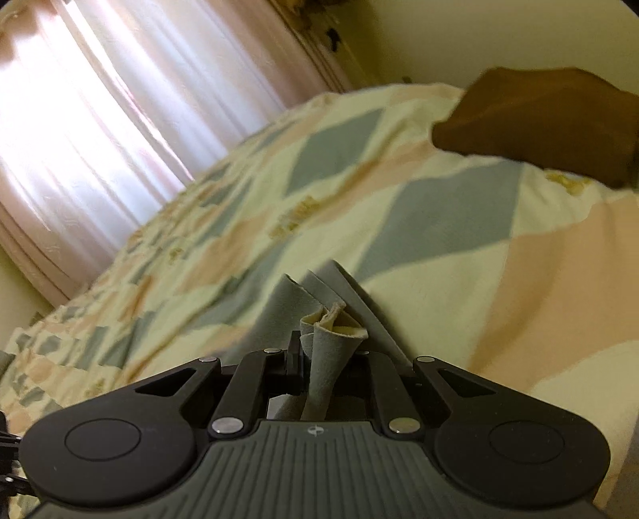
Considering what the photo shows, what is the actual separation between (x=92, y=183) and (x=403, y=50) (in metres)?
2.056

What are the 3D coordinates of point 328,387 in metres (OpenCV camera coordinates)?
(0.003, 0.038, 0.096)

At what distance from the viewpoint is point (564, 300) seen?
13.8 centimetres

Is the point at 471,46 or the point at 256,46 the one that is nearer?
the point at 471,46

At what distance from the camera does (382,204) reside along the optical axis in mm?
298

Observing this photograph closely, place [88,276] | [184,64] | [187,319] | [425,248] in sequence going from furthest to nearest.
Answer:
1. [88,276]
2. [184,64]
3. [187,319]
4. [425,248]

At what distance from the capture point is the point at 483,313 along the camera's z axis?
0.559 feet

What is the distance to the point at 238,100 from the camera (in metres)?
1.540

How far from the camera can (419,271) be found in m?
0.217

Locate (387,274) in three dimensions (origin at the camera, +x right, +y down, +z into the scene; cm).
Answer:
(5.3, 0.1, 23.1)

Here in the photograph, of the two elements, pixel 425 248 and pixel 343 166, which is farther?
pixel 343 166

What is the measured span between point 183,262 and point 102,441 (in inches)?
21.85

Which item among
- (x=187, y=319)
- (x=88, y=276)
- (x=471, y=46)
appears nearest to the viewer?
(x=187, y=319)

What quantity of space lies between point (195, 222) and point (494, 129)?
0.674 m

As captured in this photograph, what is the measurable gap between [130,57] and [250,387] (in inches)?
77.92

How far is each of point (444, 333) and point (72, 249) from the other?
222.8cm

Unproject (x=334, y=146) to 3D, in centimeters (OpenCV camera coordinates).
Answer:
(2.3, -20.1, 44.8)

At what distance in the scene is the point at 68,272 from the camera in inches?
61.99

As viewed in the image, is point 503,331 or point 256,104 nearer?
point 503,331

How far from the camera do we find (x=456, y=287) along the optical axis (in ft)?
0.629

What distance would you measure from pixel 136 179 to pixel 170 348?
5.452 feet

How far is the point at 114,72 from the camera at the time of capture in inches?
44.68

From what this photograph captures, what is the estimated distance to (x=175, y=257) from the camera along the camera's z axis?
2.014ft
